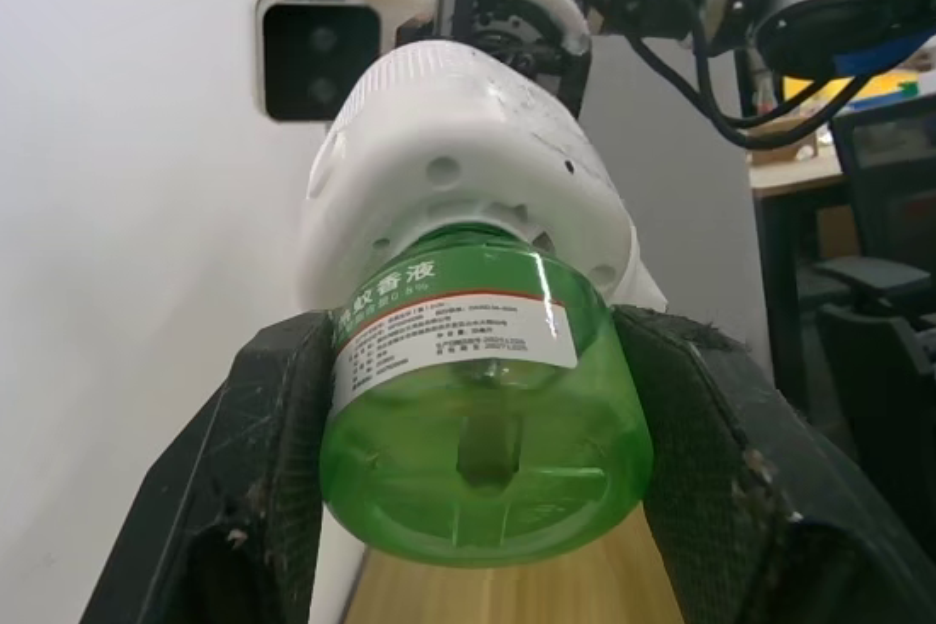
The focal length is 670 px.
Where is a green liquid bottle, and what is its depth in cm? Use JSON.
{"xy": [489, 437], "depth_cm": 7.7}
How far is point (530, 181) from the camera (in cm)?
10.2
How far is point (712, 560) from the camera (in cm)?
6.7
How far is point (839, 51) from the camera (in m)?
0.277
